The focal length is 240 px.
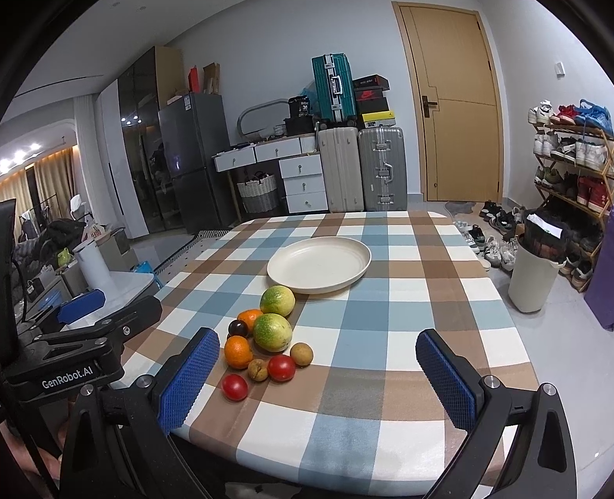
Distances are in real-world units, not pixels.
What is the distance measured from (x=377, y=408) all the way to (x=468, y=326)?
0.185 metres

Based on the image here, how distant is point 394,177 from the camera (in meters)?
1.791

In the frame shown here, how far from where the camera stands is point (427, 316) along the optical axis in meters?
0.316

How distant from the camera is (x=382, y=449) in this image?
0.160m

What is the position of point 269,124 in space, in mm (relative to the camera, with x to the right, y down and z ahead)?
(-400, -1318, 2260)

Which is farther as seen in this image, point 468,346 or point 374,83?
point 374,83

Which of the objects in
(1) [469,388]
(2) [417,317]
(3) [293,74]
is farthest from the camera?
(3) [293,74]

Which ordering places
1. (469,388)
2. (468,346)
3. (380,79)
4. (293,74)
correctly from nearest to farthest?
1. (469,388)
2. (468,346)
3. (380,79)
4. (293,74)

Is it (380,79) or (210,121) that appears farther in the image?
(210,121)

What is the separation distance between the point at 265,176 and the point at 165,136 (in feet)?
4.344

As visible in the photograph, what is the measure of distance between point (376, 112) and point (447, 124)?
86.1 centimetres

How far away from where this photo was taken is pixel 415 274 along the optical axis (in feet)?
1.368

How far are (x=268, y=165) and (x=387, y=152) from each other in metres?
1.157

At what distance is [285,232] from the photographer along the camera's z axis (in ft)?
2.410

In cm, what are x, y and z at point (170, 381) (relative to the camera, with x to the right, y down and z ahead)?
(-4.9, 4.6, 6.5)

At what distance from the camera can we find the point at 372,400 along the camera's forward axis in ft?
0.712

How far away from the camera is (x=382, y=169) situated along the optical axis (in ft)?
5.865

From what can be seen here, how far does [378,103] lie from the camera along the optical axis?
1658mm

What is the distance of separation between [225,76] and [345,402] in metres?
3.067

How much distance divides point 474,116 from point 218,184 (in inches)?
109.09

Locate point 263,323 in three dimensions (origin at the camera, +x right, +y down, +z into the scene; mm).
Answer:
(-57, 96, 298)

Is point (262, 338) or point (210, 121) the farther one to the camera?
point (210, 121)

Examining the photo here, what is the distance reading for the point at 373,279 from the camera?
1.401ft
